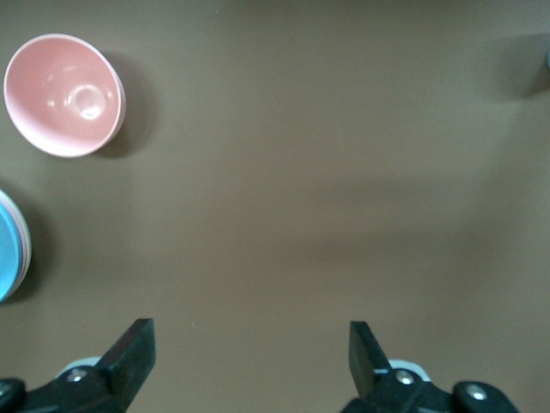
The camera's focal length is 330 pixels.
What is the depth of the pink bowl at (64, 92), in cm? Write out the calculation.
Real size ≈ 13.5 cm
Opposite edges: (19, 130), (106, 60)
Size in pixels = √((106 - 19)² + (130 - 60)²) = 112 px
Depth = focal length · real size / size in pixels = 330 · 13.5 / 112 = 39.8 cm
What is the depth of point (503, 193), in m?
0.461
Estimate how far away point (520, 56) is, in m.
0.426
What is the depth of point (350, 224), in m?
0.468
